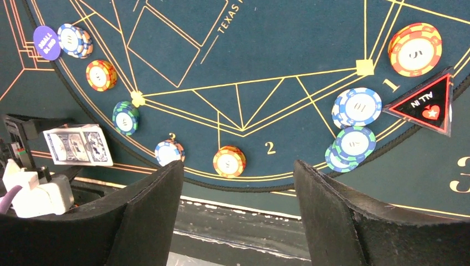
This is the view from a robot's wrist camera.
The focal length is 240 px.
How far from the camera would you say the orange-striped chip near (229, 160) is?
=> Somewhere near 311 millimetres.
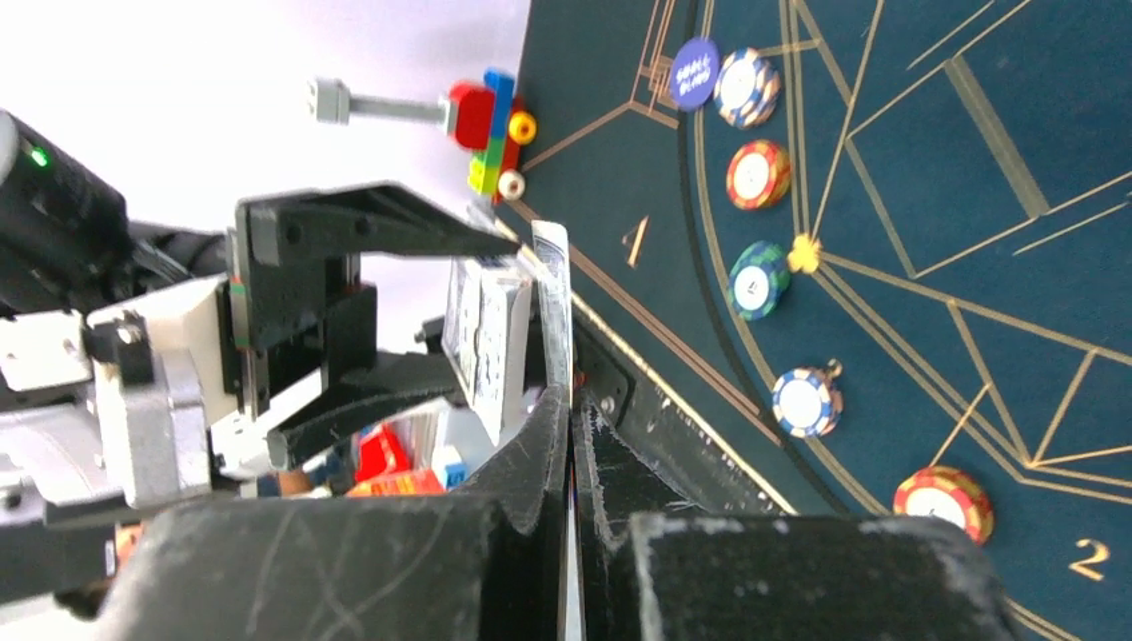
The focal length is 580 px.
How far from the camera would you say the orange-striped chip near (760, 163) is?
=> Somewhere near 362 millimetres.
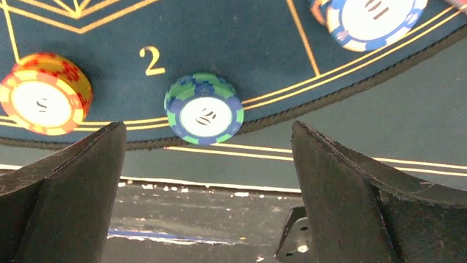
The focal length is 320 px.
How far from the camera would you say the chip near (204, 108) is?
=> Somewhere near 163 millimetres.
